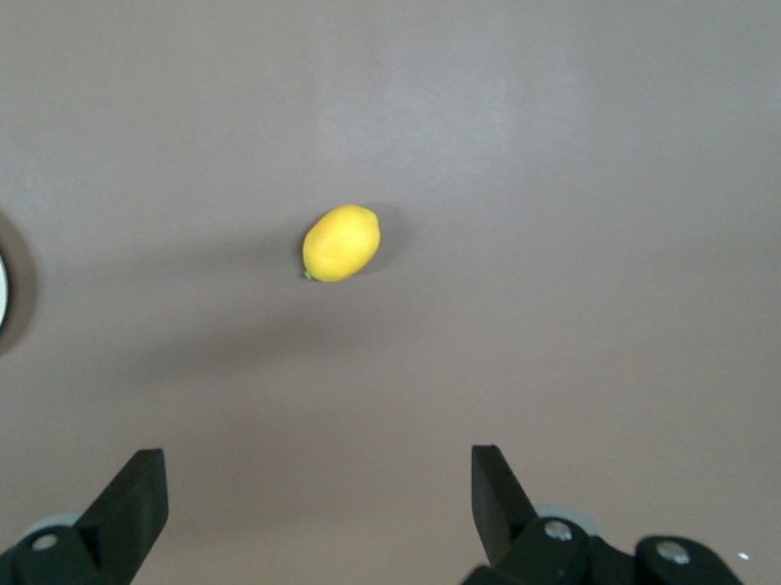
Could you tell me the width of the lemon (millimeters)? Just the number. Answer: 73
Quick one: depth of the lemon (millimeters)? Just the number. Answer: 500
